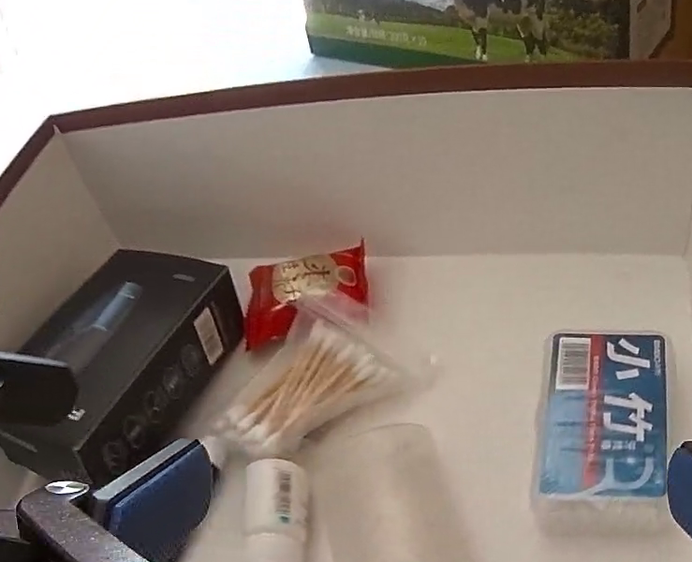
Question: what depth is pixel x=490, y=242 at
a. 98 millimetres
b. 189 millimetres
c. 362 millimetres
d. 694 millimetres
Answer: c

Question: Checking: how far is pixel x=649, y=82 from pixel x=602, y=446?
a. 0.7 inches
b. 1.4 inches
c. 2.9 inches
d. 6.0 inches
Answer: d

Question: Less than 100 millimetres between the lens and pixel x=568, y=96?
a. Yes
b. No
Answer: b

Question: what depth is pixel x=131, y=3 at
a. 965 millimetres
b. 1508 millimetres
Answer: b

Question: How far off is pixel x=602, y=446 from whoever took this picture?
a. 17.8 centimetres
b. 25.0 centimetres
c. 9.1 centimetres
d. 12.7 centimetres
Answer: b

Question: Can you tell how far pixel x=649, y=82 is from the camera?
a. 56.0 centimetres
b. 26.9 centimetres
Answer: b

